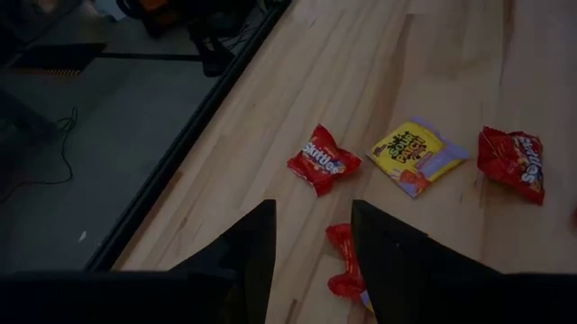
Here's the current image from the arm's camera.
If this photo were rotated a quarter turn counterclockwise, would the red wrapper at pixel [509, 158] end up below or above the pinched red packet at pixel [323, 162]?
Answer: Above
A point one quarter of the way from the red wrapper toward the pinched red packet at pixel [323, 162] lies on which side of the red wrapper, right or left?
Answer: Left
